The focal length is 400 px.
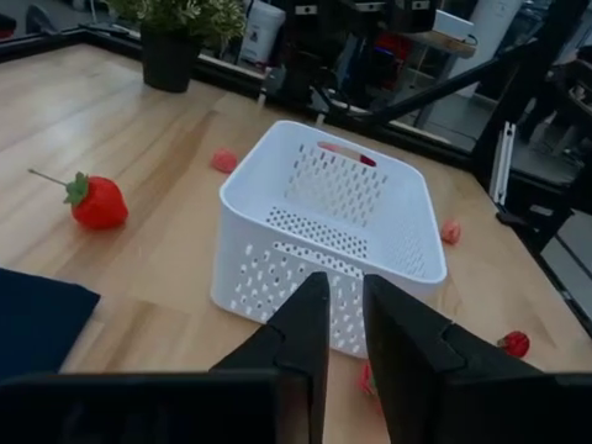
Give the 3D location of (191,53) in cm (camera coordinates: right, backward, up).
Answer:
(-15.4, -59.7, 25.0)

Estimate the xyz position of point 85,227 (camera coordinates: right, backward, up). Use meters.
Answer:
(-0.169, -0.325, -0.004)

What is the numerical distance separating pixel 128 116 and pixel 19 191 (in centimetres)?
20.9

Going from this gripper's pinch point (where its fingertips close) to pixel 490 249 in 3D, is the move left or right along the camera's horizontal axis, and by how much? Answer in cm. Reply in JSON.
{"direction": "right", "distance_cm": 24.7}

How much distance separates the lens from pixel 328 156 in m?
0.406

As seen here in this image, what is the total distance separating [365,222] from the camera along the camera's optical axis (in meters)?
0.417

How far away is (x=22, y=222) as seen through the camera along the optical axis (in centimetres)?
31.0

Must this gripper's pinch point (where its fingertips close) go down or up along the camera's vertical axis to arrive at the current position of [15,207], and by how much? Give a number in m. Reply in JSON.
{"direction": "up", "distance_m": 0.031}

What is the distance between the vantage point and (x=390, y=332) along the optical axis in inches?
3.17

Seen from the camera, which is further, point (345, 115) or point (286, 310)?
point (345, 115)

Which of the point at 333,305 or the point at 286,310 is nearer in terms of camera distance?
the point at 286,310

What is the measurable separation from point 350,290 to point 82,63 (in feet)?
1.936

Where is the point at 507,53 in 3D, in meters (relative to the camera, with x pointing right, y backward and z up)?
(0.359, -0.662, 0.286)

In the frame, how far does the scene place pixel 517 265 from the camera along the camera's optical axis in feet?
1.679

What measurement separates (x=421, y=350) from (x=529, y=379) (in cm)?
2.7

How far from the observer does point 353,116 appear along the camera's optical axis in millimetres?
735

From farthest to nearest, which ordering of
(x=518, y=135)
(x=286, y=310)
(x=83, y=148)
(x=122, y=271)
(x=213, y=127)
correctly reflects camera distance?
(x=518, y=135) > (x=213, y=127) > (x=83, y=148) > (x=122, y=271) > (x=286, y=310)

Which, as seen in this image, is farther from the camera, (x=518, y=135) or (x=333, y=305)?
(x=518, y=135)

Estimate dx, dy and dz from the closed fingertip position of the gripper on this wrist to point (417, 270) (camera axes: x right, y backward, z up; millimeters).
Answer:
(72, -171, -14)

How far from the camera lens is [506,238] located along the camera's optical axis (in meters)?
0.564

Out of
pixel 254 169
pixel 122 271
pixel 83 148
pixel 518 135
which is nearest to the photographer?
pixel 122 271

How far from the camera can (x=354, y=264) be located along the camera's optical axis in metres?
0.239

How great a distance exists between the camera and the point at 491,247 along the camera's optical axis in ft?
1.742

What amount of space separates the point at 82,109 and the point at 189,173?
0.170 m

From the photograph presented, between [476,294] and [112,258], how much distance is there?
14.28 inches

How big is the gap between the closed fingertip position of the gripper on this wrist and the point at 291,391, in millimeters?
68

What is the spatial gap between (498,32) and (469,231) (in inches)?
166.42
